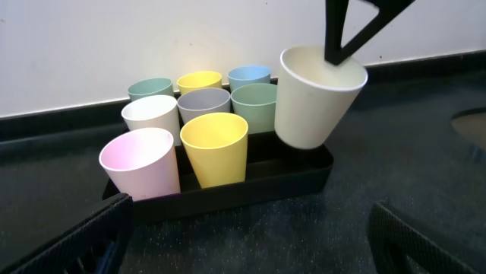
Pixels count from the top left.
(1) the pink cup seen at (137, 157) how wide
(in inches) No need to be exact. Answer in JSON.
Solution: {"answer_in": 3}
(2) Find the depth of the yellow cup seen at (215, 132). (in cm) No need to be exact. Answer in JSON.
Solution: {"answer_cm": 31}
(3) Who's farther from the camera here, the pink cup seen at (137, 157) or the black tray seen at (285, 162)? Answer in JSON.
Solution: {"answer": "black tray"}
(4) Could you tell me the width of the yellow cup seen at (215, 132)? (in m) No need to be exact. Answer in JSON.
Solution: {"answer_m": 0.06}
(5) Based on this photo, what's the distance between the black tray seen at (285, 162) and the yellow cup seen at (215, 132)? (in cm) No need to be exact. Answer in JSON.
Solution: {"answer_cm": 12}
